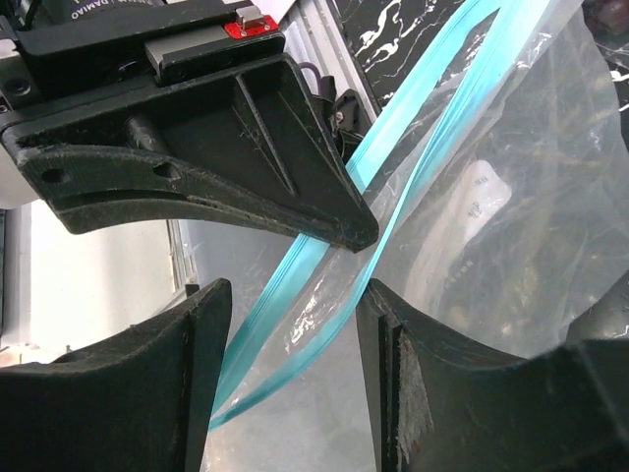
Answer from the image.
Say which is more distant from the camera: point (393, 311) or point (216, 181).
point (216, 181)

From the camera's point of view, which is nearer: point (102, 127) or point (153, 400)?
point (153, 400)

In the actual world, point (384, 77) is how far from point (393, 311)?
17.2 in

Depth to point (567, 144), please.
12.5 in

How far from the camera would you say point (289, 442) is?
21.8 in

please estimate depth for point (384, 77)
18.7 in

